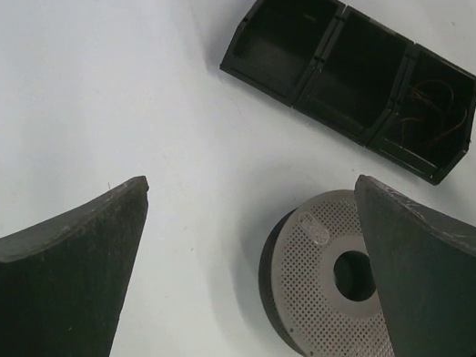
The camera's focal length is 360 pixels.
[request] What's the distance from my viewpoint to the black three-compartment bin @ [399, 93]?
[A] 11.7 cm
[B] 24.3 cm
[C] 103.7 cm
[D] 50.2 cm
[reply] D
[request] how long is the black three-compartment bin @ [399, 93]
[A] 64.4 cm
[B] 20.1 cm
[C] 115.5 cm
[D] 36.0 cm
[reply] D
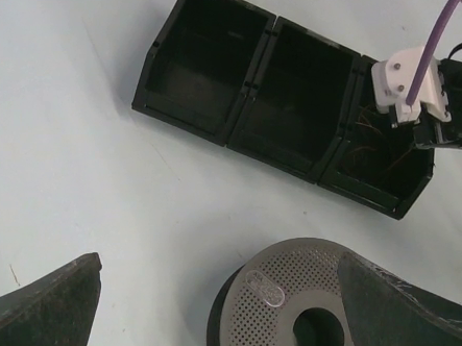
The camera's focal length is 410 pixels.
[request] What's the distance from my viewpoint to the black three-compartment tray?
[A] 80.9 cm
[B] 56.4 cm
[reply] B
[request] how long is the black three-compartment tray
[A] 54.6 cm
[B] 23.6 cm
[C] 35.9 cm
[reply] C
